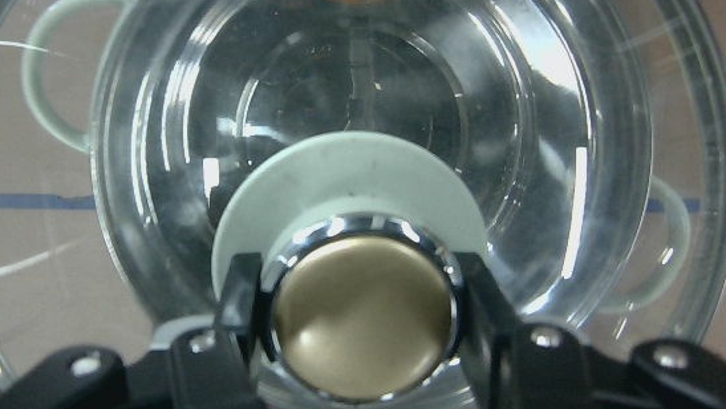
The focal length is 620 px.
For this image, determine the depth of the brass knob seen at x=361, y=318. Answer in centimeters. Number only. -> 13.1
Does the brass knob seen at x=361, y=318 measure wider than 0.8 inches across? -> yes
